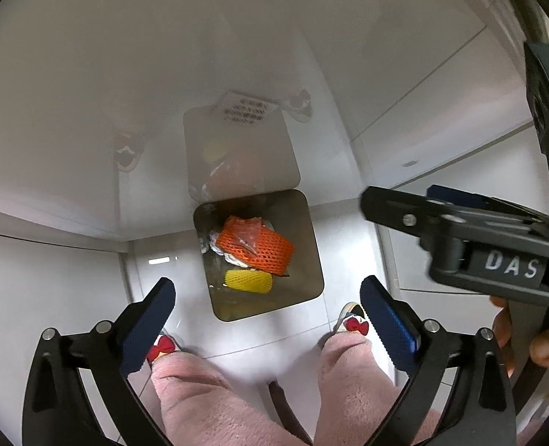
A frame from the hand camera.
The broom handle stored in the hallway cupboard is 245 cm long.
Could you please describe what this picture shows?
A black gripper is held open above a dark bin containing an orange net-like item, a yellow item and some crumpled pieces, on a pale tiled floor among glossy white surfaces, with someone's pink-clad legs at the bottom.
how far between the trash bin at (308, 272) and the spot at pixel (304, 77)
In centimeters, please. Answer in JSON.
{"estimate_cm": 32.8}
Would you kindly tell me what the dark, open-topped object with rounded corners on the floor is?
It is a bin with several items inside.
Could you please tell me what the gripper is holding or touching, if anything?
The gripper is open and isn't holding anything.
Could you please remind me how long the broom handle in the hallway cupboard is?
The broom handle is 245 cm long.
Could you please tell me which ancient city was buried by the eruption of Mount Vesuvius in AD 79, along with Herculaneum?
Pompeii
